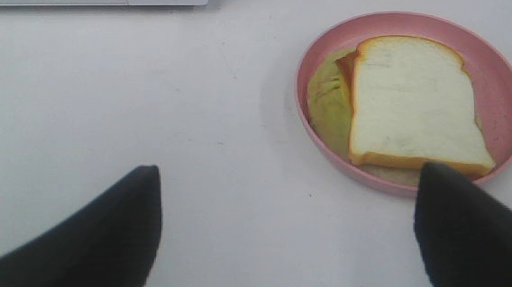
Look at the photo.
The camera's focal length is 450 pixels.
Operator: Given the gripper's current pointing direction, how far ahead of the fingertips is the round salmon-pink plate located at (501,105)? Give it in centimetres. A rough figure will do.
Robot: Approximately 28 centimetres
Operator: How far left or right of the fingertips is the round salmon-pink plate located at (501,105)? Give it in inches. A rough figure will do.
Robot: 8 inches to the right
